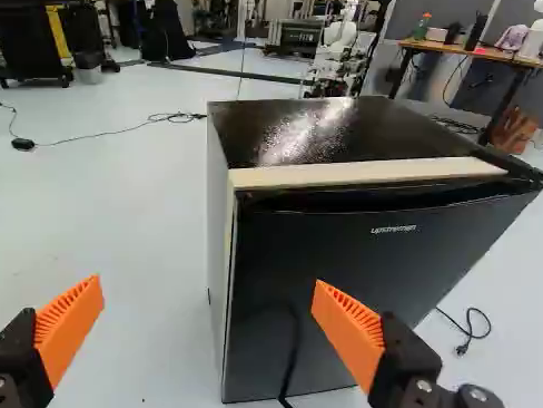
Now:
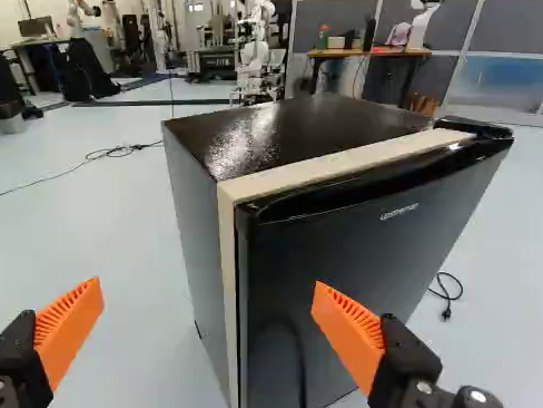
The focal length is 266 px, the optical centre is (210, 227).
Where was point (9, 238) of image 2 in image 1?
[71, 179]
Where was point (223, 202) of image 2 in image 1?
[229, 187]
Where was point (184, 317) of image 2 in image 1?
[200, 282]
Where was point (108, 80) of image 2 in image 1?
[185, 43]
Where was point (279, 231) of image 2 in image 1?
[269, 221]
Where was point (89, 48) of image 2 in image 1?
[174, 7]
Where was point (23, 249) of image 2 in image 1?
[80, 191]
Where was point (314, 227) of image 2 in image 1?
[302, 225]
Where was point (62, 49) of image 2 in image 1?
[148, 5]
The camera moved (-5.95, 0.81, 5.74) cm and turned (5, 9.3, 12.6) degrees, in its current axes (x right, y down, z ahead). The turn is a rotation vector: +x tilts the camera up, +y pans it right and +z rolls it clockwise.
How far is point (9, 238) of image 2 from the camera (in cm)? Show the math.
Match in image 1: (71, 179)
Lens distortion: small
With the camera's turn undone = (71, 179) rotated by (-5, -9.3, -12.6) degrees = (6, 238)
Disparity in x = 6 - 9 = -3 px, too small to triangulate
Depth ≈ 160.7 cm
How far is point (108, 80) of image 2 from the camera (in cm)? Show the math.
Match in image 1: (185, 43)
Lens distortion: small
With the camera's turn undone = (185, 43) rotated by (-5, -9.3, -12.6) degrees = (106, 83)
Disparity in y = 83 - 80 = 3 px, too small to triangulate
Depth ≈ 479.0 cm
